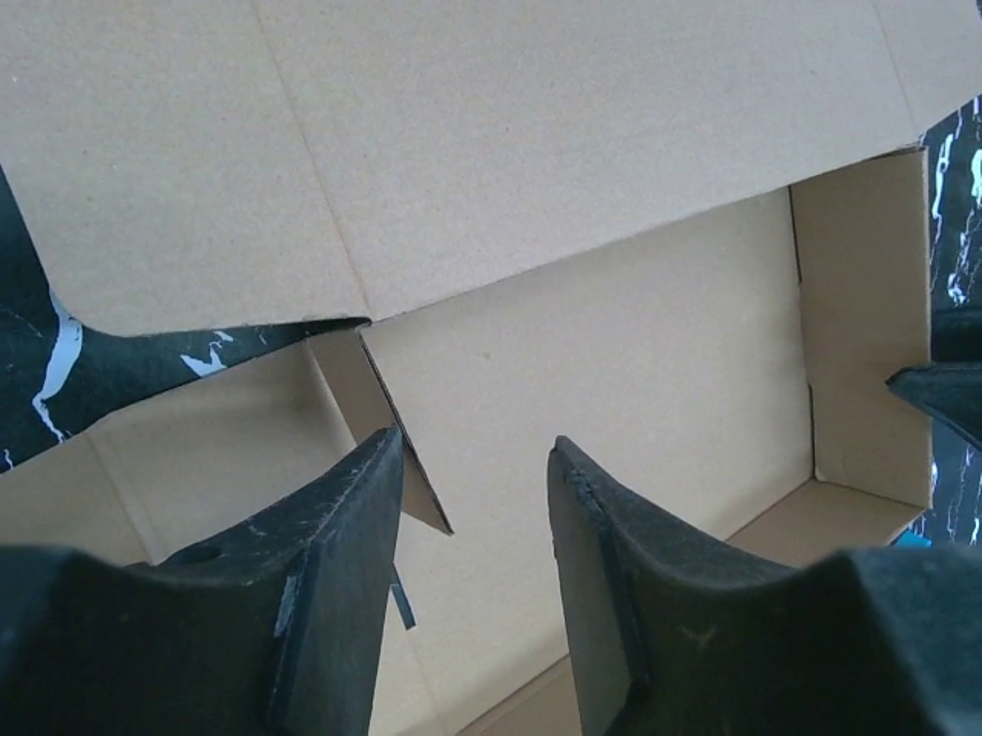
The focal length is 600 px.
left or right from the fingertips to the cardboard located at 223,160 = left
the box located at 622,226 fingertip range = 8.0 cm
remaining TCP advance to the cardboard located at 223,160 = 3.4 cm
